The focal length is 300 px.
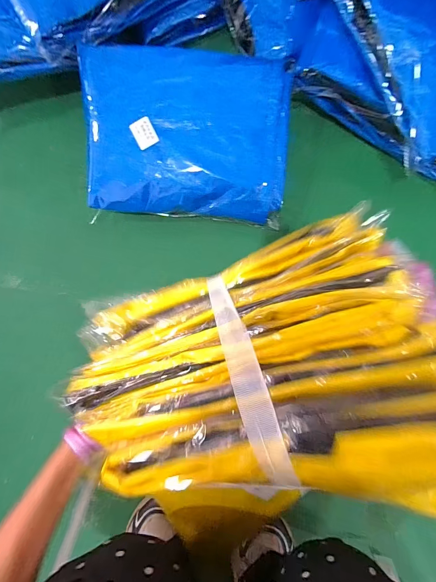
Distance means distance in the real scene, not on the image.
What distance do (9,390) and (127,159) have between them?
1.773ft

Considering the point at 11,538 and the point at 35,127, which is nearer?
the point at 11,538

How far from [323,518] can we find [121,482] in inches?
18.27

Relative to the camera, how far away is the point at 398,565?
1.714ft

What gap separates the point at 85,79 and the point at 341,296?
1.594 feet

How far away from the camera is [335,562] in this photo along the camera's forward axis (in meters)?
0.229

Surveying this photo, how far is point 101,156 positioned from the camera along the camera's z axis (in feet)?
1.531

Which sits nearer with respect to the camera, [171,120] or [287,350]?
[287,350]

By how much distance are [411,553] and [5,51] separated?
42.19 inches

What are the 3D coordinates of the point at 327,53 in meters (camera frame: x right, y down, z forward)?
(0.174, -0.377, 0.475)

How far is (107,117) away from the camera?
45.5 cm

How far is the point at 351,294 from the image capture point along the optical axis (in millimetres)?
282

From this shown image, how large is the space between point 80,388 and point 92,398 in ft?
0.057

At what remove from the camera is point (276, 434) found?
0.736 feet

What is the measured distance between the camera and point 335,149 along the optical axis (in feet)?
1.816

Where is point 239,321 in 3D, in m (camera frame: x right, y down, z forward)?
(0.021, 0.030, 0.289)

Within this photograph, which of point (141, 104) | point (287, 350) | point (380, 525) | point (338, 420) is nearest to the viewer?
point (338, 420)

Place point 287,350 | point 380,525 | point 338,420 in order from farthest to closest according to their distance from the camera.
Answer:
point 380,525 > point 287,350 > point 338,420

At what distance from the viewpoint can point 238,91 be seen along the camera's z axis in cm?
45.1

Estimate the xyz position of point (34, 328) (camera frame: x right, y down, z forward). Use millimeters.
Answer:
(-403, 82, 657)

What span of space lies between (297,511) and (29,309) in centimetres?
66.4

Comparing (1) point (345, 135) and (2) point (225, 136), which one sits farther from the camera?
(1) point (345, 135)

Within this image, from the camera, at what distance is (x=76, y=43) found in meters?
0.442
